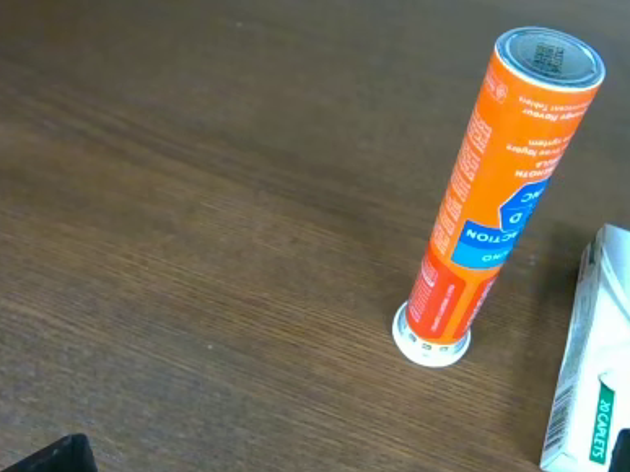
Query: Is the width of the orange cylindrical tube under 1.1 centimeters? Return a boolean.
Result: false
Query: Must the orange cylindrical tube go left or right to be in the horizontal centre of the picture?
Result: left
